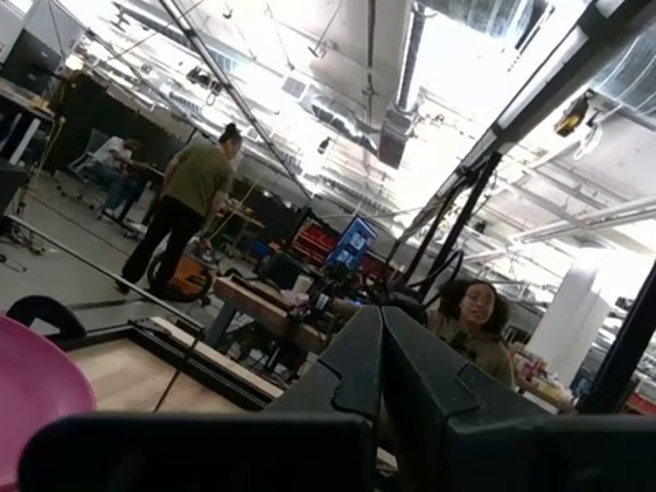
What distance separates point (600, 86) from point (211, 342)?
A) 8.7 m
B) 1.3 m
C) 4.7 m
D) 2.5 m
Answer: D
What is the distance between the camera and point (6, 358)?
A) 0.4 m
B) 0.3 m
Answer: A
Depth reading at point (211, 342)?
A) 3.0 m
B) 1.9 m
C) 1.3 m
Answer: B
Does point (99, 245) appear deeper in the image than point (554, 34)?
A) Yes
B) No
Answer: A
How distant is point (380, 176) from point (6, 358)?
A) 5.6 m
B) 3.9 m
Answer: A
Along the viewing direction, how far away is point (600, 86)?
A) 2.4 m
B) 1.7 m
Answer: A
what depth is point (380, 176) at
A) 5.8 m
B) 8.2 m
Answer: A
does point (580, 440) sit further than 0.018 m away from the lens
A) No
B) Yes
Answer: B
